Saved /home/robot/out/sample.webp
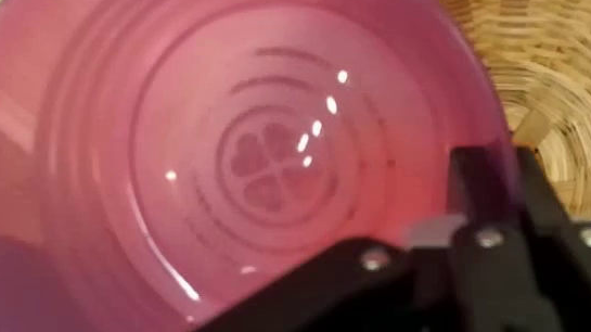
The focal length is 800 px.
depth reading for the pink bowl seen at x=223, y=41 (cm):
18.4
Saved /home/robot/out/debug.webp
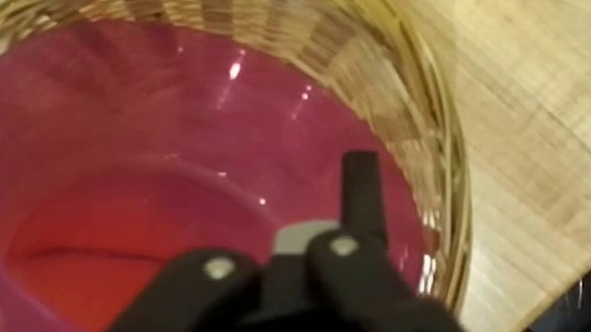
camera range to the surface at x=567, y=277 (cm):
28.4
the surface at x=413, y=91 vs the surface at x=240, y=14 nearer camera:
surface at x=413, y=91
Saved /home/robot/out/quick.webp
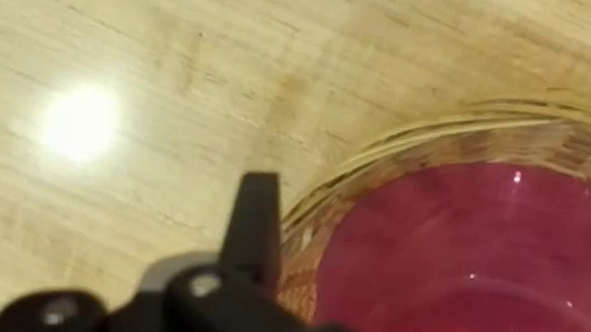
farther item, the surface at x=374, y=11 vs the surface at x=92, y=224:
surface at x=92, y=224
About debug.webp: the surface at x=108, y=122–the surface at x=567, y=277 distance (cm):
16.8
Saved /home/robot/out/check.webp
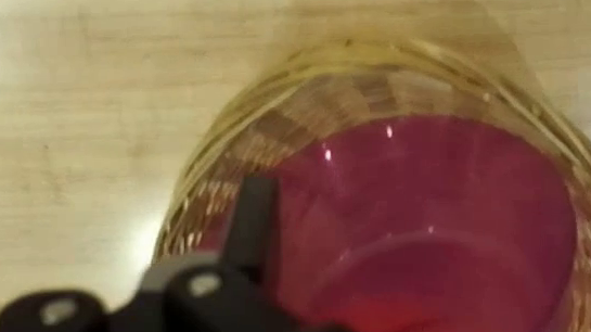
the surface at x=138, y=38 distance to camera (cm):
30.4
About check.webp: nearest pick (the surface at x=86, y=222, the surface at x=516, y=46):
surface at x=516, y=46
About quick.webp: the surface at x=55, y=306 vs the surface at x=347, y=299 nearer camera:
surface at x=55, y=306
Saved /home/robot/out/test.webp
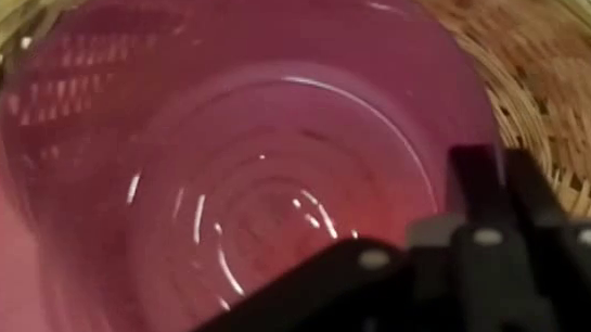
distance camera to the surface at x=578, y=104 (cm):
23.4
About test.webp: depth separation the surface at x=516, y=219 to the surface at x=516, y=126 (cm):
11.4
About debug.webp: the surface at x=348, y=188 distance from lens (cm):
14.6
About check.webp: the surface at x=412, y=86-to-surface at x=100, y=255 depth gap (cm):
11.3
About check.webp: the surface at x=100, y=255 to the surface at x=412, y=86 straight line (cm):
17.2
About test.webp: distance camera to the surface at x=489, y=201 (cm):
14.0
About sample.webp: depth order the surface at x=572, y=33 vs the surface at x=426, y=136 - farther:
surface at x=572, y=33
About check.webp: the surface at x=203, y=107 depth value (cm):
31.0
